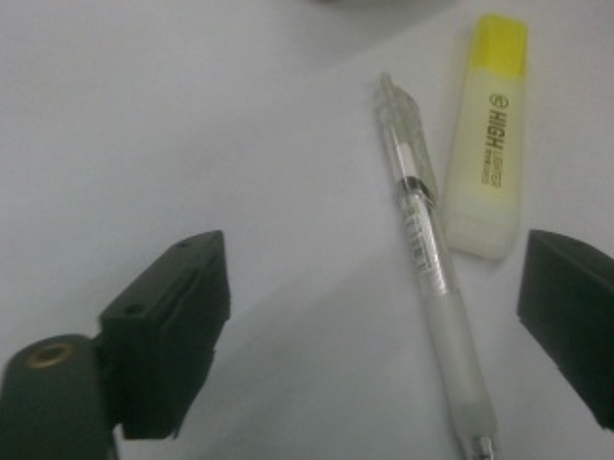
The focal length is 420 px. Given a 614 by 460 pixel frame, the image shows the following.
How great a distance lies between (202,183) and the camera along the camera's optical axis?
14.9 cm

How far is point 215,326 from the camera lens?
0.287 ft

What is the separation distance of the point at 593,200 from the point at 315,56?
5.07 inches

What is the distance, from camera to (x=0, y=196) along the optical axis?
0.142 m

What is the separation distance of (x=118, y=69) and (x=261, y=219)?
9.0cm

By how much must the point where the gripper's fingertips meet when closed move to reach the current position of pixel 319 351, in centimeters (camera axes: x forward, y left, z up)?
(1.1, 1.3, -2.8)

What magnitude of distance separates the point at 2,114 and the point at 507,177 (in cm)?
18.2

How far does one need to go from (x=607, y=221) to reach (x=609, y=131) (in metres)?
0.049

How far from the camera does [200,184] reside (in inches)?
5.85

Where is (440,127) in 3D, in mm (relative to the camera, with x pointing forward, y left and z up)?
(167, -55, 42)

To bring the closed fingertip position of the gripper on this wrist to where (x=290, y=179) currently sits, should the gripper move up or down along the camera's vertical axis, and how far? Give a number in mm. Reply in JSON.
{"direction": "up", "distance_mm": 26}

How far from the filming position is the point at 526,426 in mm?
115

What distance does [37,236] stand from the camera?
0.448ft

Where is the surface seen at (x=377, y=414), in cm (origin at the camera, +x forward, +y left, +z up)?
(11.6, -2.0, -5.2)

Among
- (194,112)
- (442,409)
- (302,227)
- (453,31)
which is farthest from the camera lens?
(453,31)

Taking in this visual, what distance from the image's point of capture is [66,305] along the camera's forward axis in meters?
0.127

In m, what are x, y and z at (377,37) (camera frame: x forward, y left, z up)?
(0.191, -0.033, 0.089)

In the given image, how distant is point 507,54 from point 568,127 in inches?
1.63

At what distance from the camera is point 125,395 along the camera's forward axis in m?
0.066

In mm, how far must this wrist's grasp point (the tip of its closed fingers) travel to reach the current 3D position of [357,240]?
29

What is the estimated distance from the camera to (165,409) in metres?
0.067

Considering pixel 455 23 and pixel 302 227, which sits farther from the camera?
pixel 455 23

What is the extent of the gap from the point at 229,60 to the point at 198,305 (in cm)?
13.1

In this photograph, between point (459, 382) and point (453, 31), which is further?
point (453, 31)

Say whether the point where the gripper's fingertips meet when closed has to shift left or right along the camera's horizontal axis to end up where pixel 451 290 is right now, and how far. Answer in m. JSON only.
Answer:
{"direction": "right", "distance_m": 0.027}

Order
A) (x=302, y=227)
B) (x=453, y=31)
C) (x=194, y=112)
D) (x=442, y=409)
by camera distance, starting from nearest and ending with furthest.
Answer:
1. (x=442, y=409)
2. (x=302, y=227)
3. (x=194, y=112)
4. (x=453, y=31)

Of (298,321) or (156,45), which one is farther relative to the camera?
(156,45)
